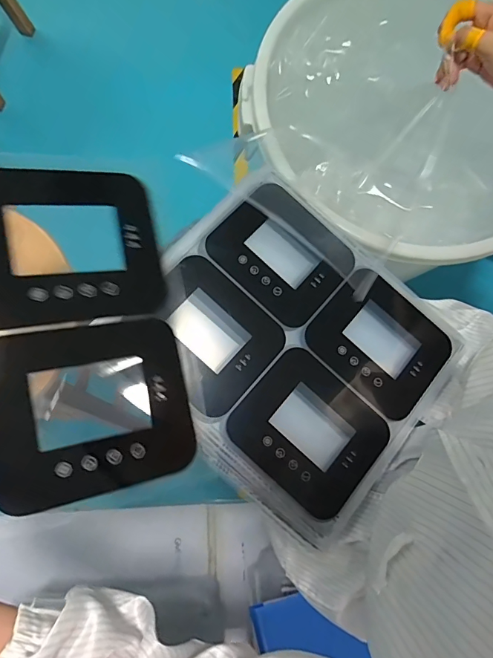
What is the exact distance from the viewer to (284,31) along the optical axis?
65.3 cm

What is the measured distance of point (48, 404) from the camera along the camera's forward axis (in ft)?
0.997

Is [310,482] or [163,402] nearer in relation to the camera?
[163,402]

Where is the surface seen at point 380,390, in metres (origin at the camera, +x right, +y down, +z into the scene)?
(0.148, 0.068, 0.465)

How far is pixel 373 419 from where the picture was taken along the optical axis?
45.6cm

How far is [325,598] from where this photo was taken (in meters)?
0.443

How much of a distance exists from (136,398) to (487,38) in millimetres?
491

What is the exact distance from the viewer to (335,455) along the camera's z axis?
0.443 m

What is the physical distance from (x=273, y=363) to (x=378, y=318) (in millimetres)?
137

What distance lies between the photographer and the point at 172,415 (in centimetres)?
34.1

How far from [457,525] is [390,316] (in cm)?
27.0

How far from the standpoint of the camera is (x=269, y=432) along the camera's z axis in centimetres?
43.6

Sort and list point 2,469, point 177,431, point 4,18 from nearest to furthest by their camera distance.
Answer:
point 2,469, point 177,431, point 4,18

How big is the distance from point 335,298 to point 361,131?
37.8 centimetres

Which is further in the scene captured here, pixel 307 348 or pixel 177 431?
pixel 307 348

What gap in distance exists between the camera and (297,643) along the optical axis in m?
0.703

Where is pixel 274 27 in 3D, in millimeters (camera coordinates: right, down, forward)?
(43, -468, 652)

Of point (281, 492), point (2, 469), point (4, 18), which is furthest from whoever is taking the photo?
point (4, 18)

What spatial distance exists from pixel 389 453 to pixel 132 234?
352 millimetres

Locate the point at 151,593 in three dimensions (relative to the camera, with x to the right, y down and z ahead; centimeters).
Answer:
(-17.5, 48.9, 77.7)

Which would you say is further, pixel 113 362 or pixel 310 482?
pixel 310 482

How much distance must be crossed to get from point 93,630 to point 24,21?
5.098ft

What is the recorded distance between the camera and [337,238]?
1.634 feet
